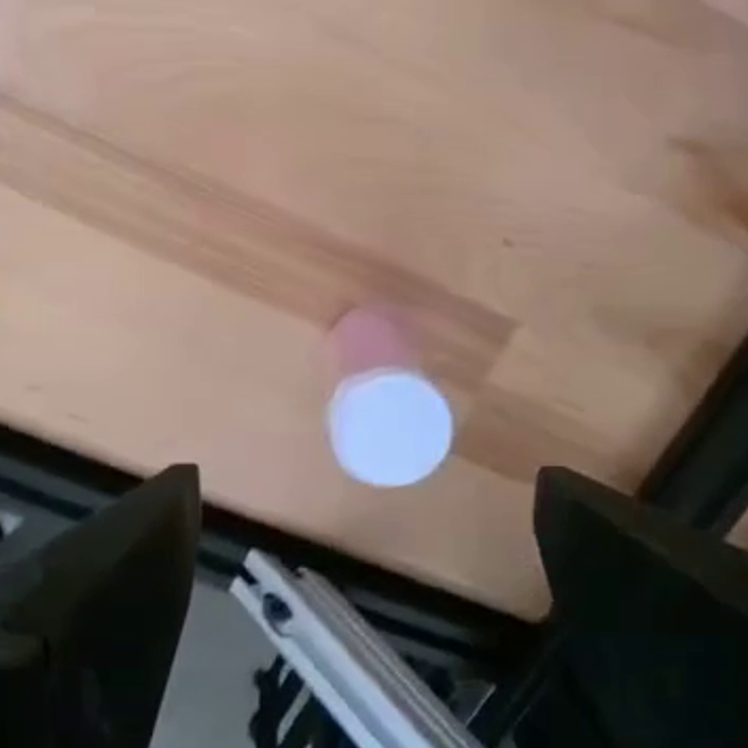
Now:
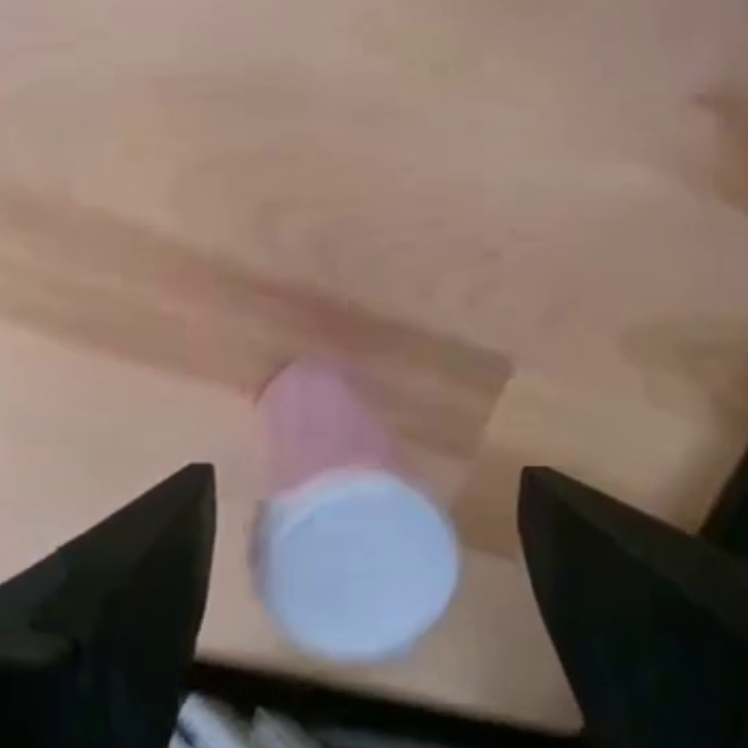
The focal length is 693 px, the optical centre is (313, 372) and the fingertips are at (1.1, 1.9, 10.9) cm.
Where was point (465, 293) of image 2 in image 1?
[487, 271]
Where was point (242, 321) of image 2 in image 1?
[326, 275]
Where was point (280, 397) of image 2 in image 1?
[346, 329]
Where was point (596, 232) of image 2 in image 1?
[589, 234]
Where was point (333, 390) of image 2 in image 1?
[384, 329]
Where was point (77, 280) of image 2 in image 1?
[216, 236]
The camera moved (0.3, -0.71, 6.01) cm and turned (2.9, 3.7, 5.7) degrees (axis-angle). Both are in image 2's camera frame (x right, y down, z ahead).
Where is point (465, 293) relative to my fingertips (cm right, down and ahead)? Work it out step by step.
Match in image 1: (487, 271)
Lens distortion: small
With the camera's turn undone = (487, 271) rotated by (-2.9, -3.7, -5.7) degrees = (430, 293)
Disparity in x = 430 - 465 = -35 px
Pixels from centre = 430 - 313 = 117 px
Depth = (focal length * move right - pixels from centre * move ahead) / disparity = (693 * 0.3 - 117 * 6.01) / (-35) = (207.9 - 703.17) / (-35) = -495.27 / (-35) = 14.2 cm
Right of the camera = (x - centre x) * depth / focal length = (465 - 313) * 14.2 / 693 = 3.1 cm
Down from the camera = (y - centre y) * depth / focal length = (293 - 372) * 14.2 / 693 = -1.6 cm
Offset = (right, down, depth) - fingertips = (3.1, -1.6, 14.2) - (1.1, 1.9, 10.9) = (2.0, -3.5, 3.3) cm
Between the fingers? no
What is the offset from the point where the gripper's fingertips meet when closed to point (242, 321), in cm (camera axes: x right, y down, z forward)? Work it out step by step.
Match in image 1: (326, 275)
Lens distortion: small
With the camera's turn undone = (326, 275) rotated by (-2.9, -3.7, -5.7) degrees = (273, 312)
Disparity in x = 273 - 242 = 31 px
Pixels from centre = 273 - 313 = -40 px
Depth = (focal length * move right - pixels from centre * move ahead) / disparity = (693 * 0.3 - (-40) * 6.01) / 31 = (207.9 - (-240.4)) / 31 = 448.3 / 31 = 14.5 cm
Right of the camera = (x - centre x) * depth / focal length = (242 - 313) * 14.5 / 693 = -1.5 cm
Down from the camera = (y - centre y) * depth / focal length = (321 - 372) * 14.5 / 693 = -1.1 cm
Offset = (right, down, depth) - fingertips = (-1.5, -1.1, 14.5) - (1.1, 1.9, 10.9) = (-2.6, -3.0, 3.6) cm
Between the fingers? no
